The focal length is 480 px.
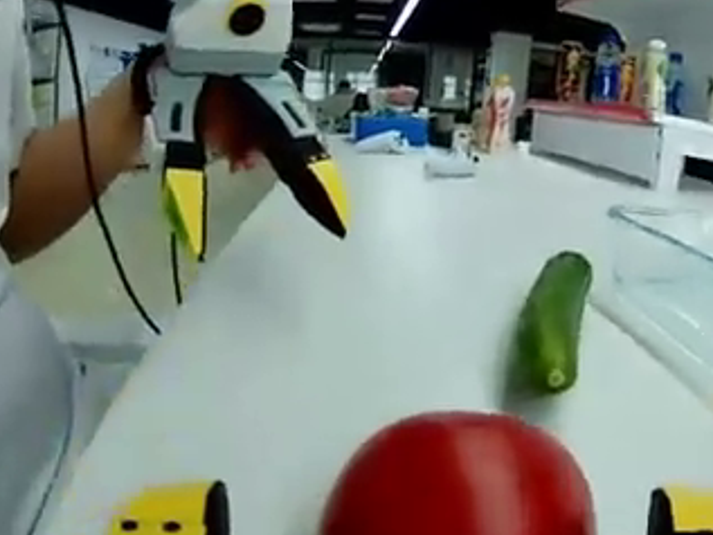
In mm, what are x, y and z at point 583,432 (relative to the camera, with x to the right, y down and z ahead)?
(92, 70, 172)

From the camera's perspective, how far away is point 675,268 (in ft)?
0.78

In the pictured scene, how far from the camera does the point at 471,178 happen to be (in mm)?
822

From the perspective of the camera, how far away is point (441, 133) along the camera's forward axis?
4.432ft

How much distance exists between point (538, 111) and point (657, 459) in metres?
1.42

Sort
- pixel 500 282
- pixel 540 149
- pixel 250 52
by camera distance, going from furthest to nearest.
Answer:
pixel 540 149 > pixel 500 282 > pixel 250 52

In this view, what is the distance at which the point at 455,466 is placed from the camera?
8.5 centimetres

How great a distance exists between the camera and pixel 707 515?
0.07m

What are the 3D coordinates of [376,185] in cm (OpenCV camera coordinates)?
(3.0, -12.6, 72.6)

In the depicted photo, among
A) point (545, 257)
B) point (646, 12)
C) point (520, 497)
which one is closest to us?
point (520, 497)

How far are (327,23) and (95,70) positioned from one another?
3.10 meters

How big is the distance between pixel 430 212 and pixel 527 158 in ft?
2.64

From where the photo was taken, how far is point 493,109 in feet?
4.08

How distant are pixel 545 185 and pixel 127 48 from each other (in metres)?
6.63

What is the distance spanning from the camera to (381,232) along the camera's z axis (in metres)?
0.46

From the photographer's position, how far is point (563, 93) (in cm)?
133.9

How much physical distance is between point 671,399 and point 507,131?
1192 mm

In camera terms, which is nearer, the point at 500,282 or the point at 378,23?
the point at 500,282

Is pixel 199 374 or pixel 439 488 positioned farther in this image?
pixel 199 374

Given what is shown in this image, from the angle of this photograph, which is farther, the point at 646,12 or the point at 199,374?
the point at 646,12

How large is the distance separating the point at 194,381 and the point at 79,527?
0.321 ft

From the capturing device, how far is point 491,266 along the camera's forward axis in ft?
1.22

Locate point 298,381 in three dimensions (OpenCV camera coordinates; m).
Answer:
(-0.028, 0.053, 0.217)
